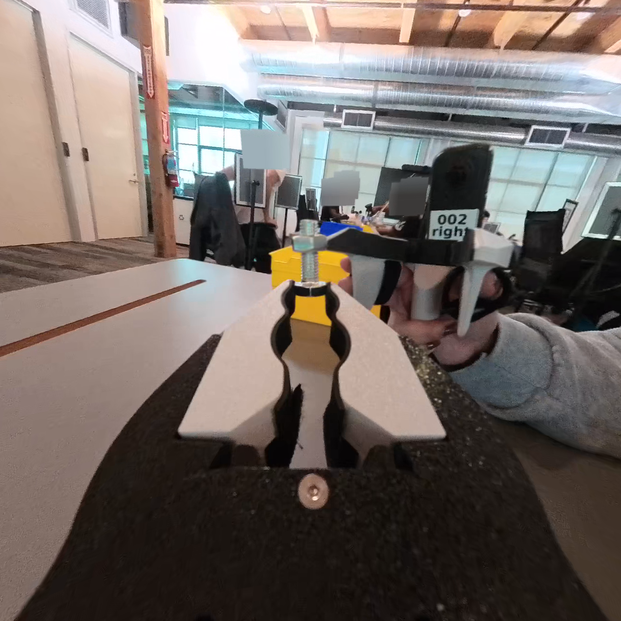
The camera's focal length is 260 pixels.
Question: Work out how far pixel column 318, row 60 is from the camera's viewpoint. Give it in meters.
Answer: 3.739 meters

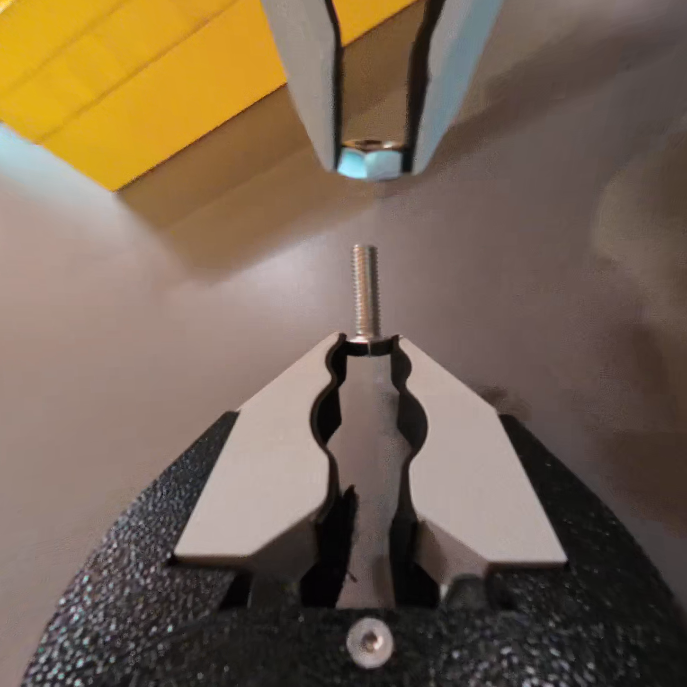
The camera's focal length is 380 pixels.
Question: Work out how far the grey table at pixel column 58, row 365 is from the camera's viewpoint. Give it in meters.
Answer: 0.263 meters

